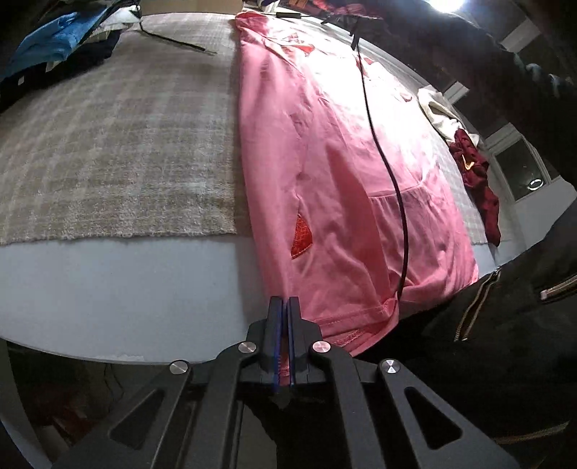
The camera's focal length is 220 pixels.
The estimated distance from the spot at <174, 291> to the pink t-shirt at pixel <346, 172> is 164 millimetres.
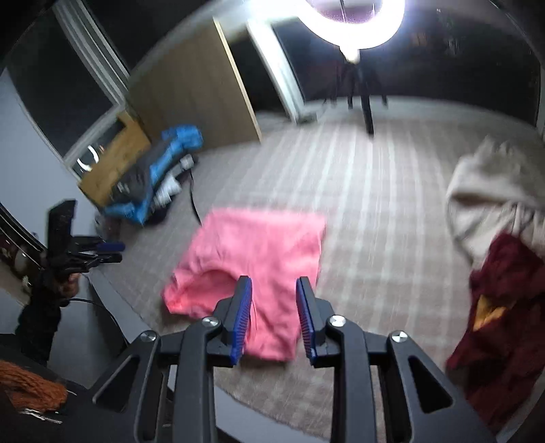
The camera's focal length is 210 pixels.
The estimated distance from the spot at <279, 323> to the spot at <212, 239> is 227 millimetres.
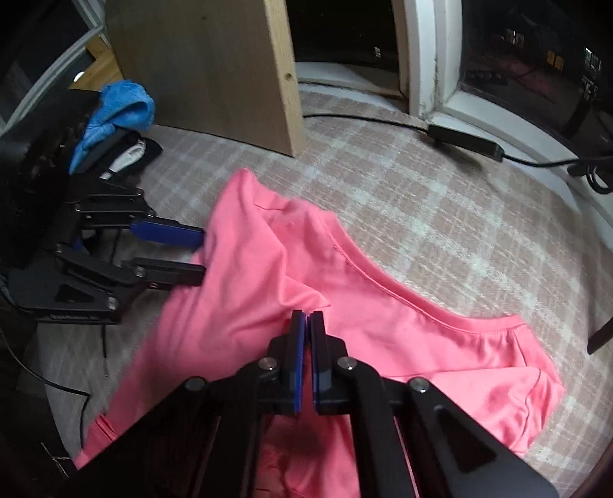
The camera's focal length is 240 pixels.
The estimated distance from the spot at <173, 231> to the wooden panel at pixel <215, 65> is 166 millimetres.
